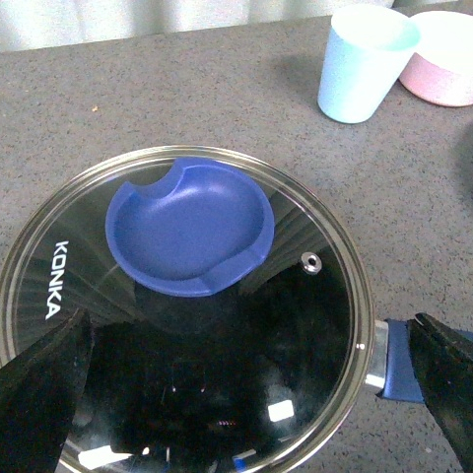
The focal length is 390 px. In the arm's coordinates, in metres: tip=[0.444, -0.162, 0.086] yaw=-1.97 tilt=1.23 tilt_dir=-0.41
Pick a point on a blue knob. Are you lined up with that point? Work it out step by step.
Blue knob: at (189, 228)
Where the gripper would land if lowered vertically: (206, 454)
Offset right in the image ≈ -0.016 m
Offset up in the image ≈ 0.050 m
Image right, in the arm's axes = (cos(yaw), sin(yaw)) = (cos(-1.97), sin(-1.97)) = (-0.389, -0.921)
Image up, in the arm's axes = (-sin(yaw), cos(yaw)) = (0.921, -0.389)
Move = offset right * image right + offset up * image up = -0.016 * (-0.389, -0.921) + 0.050 * (0.921, -0.389) = (0.052, -0.005) m
New position = tip + move = (0.444, -0.162) + (0.052, -0.005) = (0.496, -0.167) m
Length of the move = sqrt(0.052^2 + (-0.005)^2) = 0.052 m
Lined up (within 0.02 m)? 0.052 >= 0.02, so no
